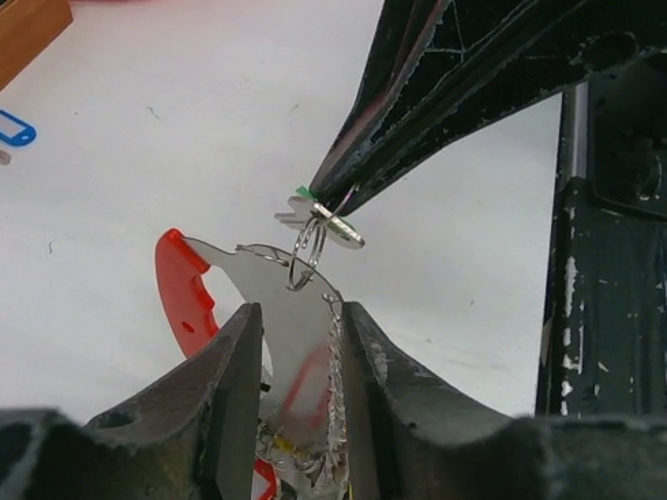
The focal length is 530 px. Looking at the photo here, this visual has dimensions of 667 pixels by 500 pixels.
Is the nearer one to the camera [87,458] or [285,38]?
[87,458]

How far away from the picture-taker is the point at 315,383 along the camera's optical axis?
0.624 feet

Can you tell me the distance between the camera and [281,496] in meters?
0.255

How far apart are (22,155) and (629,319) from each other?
1.379ft

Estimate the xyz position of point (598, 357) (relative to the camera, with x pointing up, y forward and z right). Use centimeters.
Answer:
(-6.3, 31.9, 15.5)

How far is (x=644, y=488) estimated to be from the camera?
0.032 metres

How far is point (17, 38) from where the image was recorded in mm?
401

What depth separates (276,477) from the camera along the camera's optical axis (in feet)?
0.835

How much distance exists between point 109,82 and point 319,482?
1.132ft

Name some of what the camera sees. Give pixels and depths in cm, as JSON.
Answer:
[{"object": "curved red strap", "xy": [180, 300], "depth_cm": 20.3}]

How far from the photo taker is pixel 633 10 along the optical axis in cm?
9.5

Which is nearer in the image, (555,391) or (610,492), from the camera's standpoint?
(610,492)

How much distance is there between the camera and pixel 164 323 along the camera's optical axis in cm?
30.6

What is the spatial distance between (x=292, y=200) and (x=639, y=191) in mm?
325

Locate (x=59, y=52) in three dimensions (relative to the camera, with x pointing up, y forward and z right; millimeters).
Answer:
(167, 434, -231)

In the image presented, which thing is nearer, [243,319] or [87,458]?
[87,458]

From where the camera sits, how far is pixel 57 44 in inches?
17.30

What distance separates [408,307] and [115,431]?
0.273 metres
